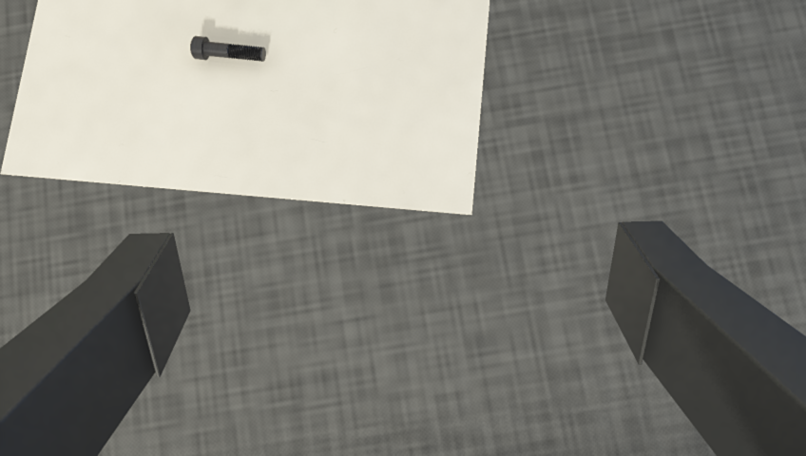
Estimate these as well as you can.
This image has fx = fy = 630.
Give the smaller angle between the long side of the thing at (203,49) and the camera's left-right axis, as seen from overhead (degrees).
8
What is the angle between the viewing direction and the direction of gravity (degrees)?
11
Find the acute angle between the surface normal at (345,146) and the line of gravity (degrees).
0
